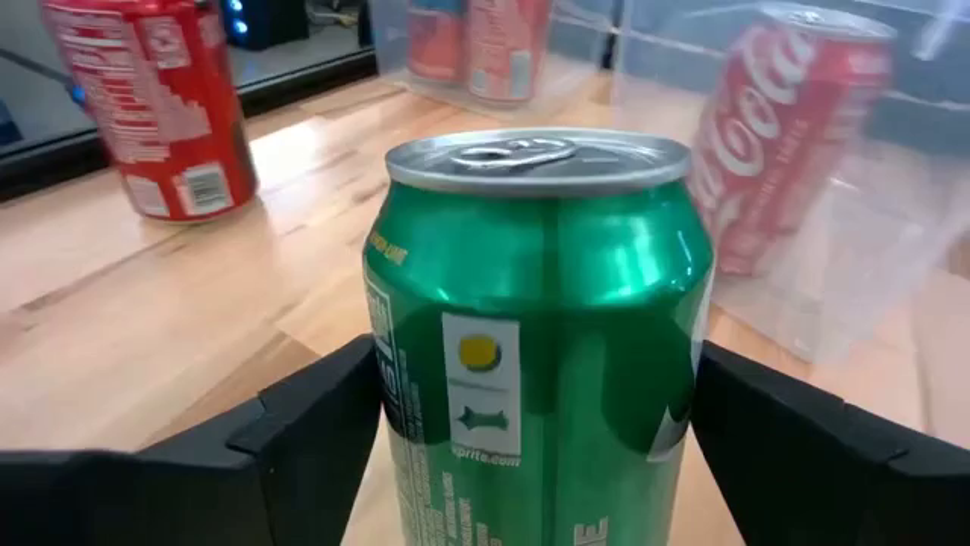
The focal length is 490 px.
Which side of the image, left or right, is farther from the red can at 143,47?
Answer: right
To stop the green can at 540,252 from being pushed sideways into the red can at 143,47, which side of the green can at 540,252 should a stopper go on, right or left, as the camera sees it?
Answer: left
